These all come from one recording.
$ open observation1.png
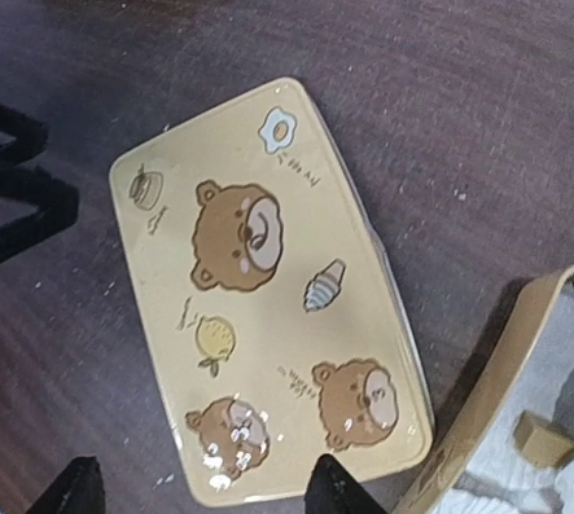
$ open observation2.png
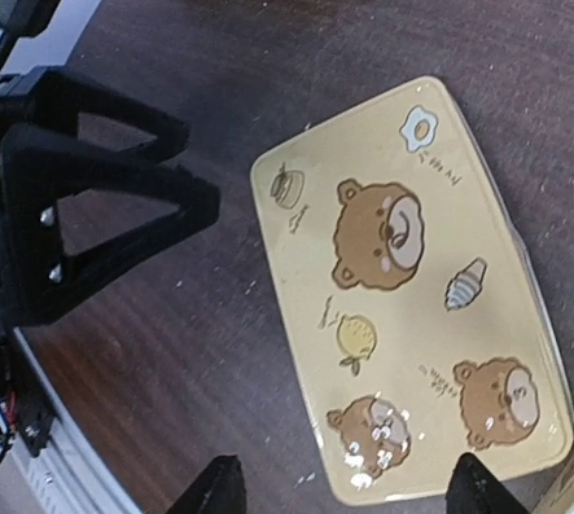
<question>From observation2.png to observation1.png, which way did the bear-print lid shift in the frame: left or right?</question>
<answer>left</answer>
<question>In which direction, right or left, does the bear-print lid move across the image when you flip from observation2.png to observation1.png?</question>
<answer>left</answer>
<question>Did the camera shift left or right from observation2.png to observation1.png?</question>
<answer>right</answer>
